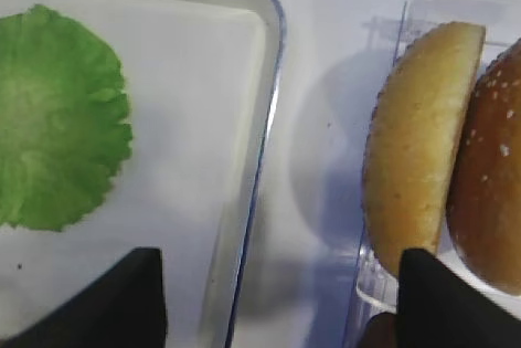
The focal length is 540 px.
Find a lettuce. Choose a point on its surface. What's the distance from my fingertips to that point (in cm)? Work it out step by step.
Where the fingertips would meet: at (283, 276), depth ≈ 12.2 cm
Lettuce: at (31, 129), depth ≈ 28.9 cm
Forward = object depth - fingertip depth = 28.9 - 12.2 = 16.7 cm
Right of the fingertips ≈ -13.5 cm
Down from the fingertips ≈ -4.4 cm
Distance = √(forward² + right² + down²) = √(16.7² + (-13.5)² + (-4.4)²) = 21.9 cm
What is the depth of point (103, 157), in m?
0.281
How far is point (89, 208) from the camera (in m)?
0.282
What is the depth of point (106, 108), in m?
0.281
